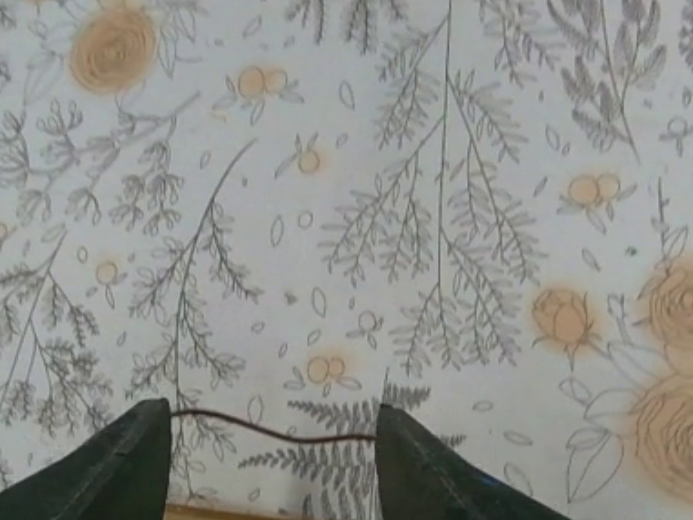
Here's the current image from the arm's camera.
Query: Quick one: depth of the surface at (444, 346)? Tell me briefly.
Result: It's 0.247 m away.
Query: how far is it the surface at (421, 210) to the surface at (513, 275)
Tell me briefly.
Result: About 0.040 m, straight-line.
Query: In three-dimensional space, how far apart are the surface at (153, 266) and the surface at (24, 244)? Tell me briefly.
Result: They're about 0.060 m apart.
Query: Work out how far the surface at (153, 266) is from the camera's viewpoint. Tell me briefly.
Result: It's 0.272 m away.
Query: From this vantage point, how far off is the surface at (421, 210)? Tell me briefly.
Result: Maybe 0.261 m.
